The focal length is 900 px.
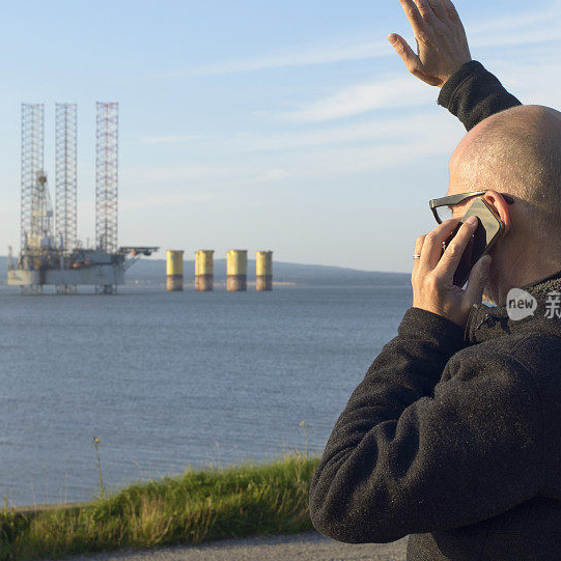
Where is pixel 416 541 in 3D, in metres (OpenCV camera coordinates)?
(0.24, 0.45, 1.55)

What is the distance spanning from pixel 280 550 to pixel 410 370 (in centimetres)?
519

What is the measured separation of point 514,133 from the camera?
4.86 ft

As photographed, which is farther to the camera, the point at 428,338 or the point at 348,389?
the point at 348,389

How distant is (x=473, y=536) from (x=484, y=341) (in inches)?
12.2

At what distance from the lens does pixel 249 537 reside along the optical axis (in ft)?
22.1

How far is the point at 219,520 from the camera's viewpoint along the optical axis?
6.87 meters

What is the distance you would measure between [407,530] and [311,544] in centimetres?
534

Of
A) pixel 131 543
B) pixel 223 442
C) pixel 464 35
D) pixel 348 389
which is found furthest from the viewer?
pixel 348 389

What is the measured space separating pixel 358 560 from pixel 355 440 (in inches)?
192

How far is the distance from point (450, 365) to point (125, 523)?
19.0 ft

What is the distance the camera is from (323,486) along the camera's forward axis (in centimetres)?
143

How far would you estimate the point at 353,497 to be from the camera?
1.38 meters

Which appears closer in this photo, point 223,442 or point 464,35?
point 464,35

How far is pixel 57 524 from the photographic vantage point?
6670 mm

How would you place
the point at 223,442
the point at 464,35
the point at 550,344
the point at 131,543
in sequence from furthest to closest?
1. the point at 223,442
2. the point at 131,543
3. the point at 464,35
4. the point at 550,344

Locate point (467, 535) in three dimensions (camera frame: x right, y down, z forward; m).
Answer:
(0.30, 0.41, 1.42)

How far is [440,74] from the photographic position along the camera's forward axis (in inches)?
85.9

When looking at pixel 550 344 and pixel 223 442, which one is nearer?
pixel 550 344

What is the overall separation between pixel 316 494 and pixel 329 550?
5084 mm

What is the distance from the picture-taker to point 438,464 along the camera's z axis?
131 centimetres

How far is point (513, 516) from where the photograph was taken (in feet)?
4.57

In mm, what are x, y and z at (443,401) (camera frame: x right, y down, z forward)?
(243, 181, 1337)
